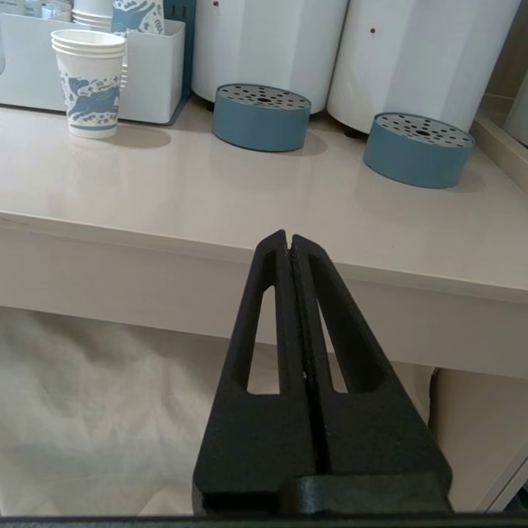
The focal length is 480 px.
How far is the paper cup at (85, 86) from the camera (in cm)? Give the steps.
Physical size ≈ 10.8 cm
Edge pixels: (82, 136), (89, 31)
Apparent size = sqrt((89 - 82)^2 + (136 - 31)^2) = 105 px
Distance = focal length * physical size / apparent size = 480 * 10.8 / 105 = 49.4 cm
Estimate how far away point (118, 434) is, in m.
0.663
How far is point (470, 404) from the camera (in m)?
0.620
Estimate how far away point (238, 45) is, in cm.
60.7
